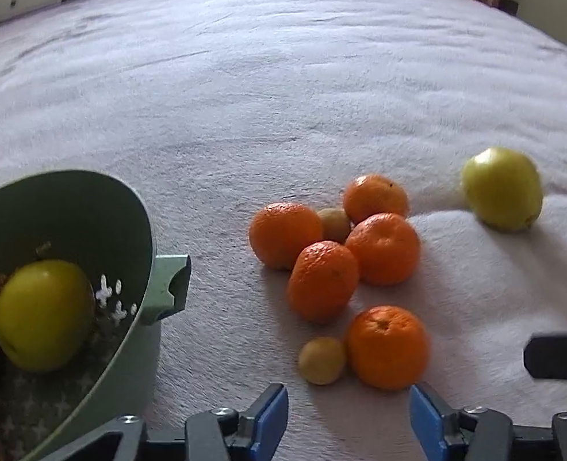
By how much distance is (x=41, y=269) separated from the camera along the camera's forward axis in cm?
21.6

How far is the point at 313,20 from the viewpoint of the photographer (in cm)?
79.5

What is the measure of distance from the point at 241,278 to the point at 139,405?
13.1 cm

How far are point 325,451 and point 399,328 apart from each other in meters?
0.073

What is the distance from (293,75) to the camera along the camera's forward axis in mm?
545

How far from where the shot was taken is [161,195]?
1.148 feet

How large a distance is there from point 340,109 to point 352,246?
24.5cm

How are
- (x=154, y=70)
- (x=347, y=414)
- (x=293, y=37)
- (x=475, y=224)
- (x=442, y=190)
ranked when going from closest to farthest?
(x=347, y=414) < (x=475, y=224) < (x=442, y=190) < (x=154, y=70) < (x=293, y=37)

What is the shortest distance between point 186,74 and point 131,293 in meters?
0.410

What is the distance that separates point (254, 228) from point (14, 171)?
0.312 meters

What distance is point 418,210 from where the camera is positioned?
329 millimetres

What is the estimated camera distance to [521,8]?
6.407 ft

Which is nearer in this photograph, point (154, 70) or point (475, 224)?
point (475, 224)

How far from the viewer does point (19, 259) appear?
0.246 metres

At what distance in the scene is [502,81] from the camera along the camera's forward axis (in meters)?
0.580

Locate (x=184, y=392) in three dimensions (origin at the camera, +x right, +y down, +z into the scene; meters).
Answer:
(-0.056, 0.086, 0.218)

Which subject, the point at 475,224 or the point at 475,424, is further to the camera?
the point at 475,224

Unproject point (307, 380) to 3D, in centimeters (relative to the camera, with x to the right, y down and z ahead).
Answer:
(1.2, 7.9, 21.8)

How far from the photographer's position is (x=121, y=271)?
250 millimetres

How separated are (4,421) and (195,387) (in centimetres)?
13.0

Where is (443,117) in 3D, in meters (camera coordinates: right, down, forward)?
(0.176, -0.133, 0.452)

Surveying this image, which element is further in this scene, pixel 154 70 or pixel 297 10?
pixel 297 10

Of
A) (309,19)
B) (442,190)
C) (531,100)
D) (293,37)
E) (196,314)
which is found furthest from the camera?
(309,19)
